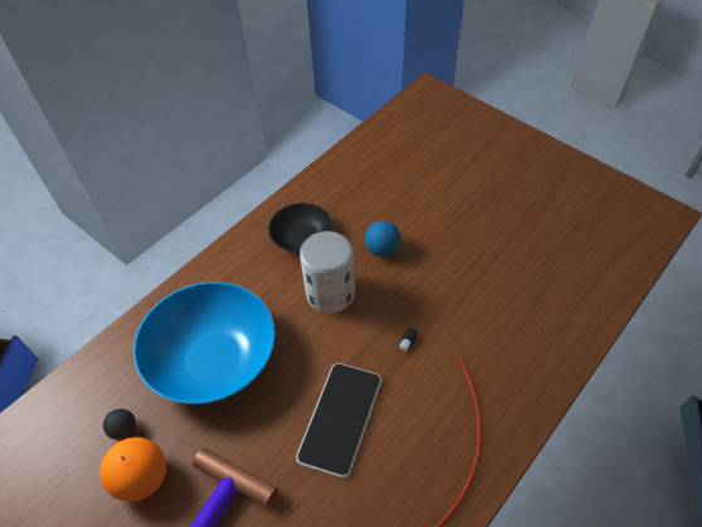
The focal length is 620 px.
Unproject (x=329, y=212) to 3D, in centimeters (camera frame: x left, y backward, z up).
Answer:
(3.6, -105.6, 8.5)

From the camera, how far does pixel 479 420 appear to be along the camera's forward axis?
0.821m

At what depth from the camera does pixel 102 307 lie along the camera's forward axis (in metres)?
2.085

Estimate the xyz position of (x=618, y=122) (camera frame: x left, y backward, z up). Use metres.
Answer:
(-1.113, -2.562, 0.585)

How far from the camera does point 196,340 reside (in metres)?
0.911

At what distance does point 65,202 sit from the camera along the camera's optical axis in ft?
7.132

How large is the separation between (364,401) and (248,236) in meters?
0.352

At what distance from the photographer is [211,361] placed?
89.0 centimetres

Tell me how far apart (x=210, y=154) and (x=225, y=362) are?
1.458m

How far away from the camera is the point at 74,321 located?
2056 millimetres

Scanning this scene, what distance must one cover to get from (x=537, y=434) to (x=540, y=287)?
0.793ft

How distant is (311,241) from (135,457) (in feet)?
1.164

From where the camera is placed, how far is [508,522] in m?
1.632

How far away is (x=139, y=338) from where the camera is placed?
861mm

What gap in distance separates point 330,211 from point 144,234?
129.6cm

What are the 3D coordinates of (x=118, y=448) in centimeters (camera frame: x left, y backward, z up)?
(27.7, -75.3, -22.2)

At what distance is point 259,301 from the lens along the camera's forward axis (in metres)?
0.888
